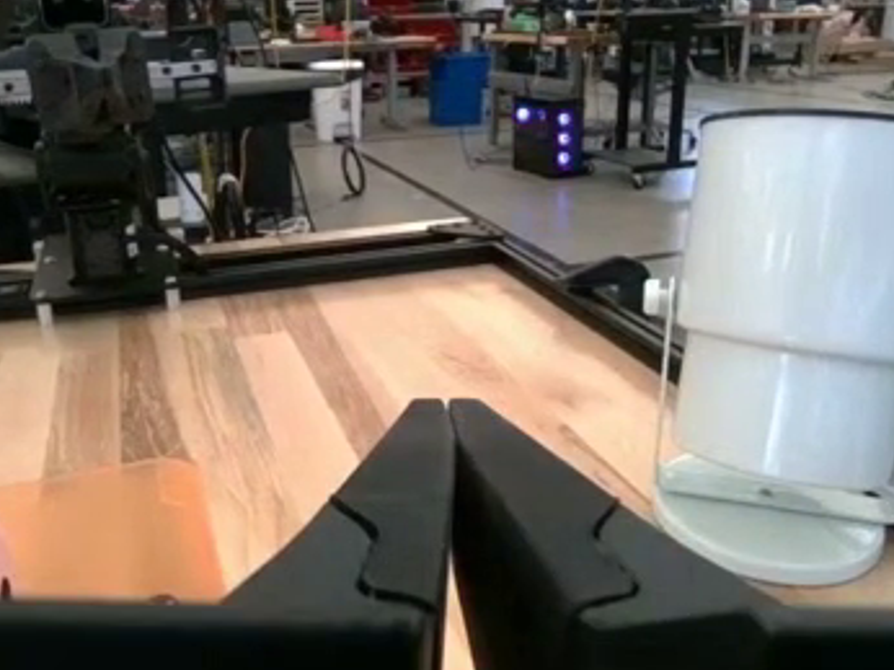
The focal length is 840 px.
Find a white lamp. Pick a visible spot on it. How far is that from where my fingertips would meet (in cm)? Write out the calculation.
Where the fingertips would meet: at (451, 431), depth ~ 10.9 cm
White lamp: at (807, 301), depth ~ 33.1 cm
Ahead = object depth - fingertip depth = 33.1 - 10.9 = 22.2 cm
Right of the fingertips ~ 16.3 cm
Down from the fingertips ~ -1.3 cm
Straight-line distance = sqrt(ahead**2 + right**2 + down**2) = sqrt(22.2**2 + 16.3**2 + (-1.3)**2) = 27.6 cm
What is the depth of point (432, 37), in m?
5.47
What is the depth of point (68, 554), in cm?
40.8
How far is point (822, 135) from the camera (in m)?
0.32
